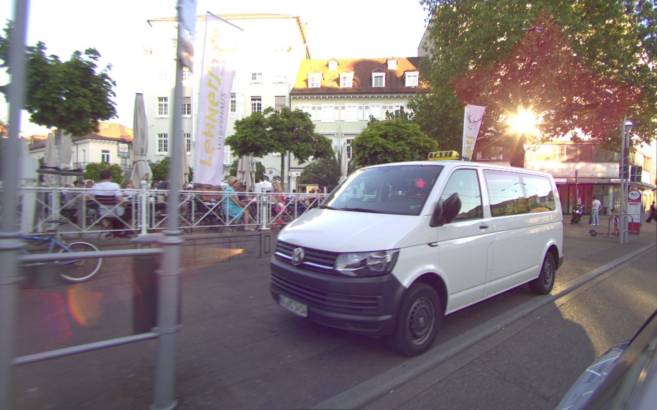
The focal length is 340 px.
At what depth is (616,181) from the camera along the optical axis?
105 ft

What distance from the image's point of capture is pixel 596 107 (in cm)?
1469

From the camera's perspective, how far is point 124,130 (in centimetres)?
5321

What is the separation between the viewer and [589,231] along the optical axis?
1551 cm

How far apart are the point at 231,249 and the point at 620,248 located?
1163 centimetres

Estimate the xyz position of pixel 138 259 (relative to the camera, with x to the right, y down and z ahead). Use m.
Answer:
(-3.26, 0.99, 5.96)

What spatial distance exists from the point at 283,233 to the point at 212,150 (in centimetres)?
402

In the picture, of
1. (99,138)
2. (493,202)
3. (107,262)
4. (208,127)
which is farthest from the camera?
(99,138)

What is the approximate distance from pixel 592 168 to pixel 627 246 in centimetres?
2600

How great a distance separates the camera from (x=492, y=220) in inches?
160

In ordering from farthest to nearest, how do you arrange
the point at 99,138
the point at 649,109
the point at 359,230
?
the point at 99,138
the point at 649,109
the point at 359,230

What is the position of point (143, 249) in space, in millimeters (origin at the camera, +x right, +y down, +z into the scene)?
(-3199, 830, 6018)

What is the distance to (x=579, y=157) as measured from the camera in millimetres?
31715

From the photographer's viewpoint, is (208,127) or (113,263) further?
(208,127)

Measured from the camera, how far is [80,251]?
5.45 metres

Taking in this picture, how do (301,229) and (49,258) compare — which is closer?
(301,229)

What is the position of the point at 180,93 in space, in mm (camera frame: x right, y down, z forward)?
(-996, -719, 2350)

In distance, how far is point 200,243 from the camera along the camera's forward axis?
6.68 m

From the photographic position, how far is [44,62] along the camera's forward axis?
1.89 meters

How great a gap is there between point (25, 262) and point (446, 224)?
5899 millimetres

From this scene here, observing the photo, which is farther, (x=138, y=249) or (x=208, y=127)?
(x=208, y=127)

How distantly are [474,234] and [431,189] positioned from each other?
0.80 m

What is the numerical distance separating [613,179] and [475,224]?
36652 millimetres
